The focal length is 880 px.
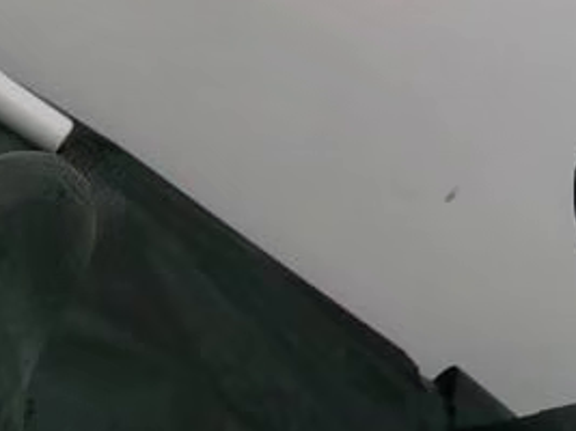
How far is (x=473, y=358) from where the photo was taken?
0.620 m

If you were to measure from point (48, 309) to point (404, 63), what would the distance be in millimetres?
504

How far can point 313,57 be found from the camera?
572 mm

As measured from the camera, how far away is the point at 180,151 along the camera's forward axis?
0.589 metres

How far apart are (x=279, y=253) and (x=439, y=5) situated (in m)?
0.198

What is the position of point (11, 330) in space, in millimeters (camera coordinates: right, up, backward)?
(-25, -10, -79)

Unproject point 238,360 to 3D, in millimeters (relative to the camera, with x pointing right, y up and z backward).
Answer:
(-25, -72, -456)

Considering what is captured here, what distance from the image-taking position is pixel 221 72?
1.891 feet

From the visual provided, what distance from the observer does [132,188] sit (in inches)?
21.54

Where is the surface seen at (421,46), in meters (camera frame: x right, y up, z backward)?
(0.088, 0.112, -0.567)

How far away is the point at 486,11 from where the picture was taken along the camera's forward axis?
55.6cm

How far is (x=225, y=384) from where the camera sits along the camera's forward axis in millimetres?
431

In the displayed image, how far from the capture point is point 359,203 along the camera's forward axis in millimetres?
599

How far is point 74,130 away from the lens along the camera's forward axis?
0.555 metres
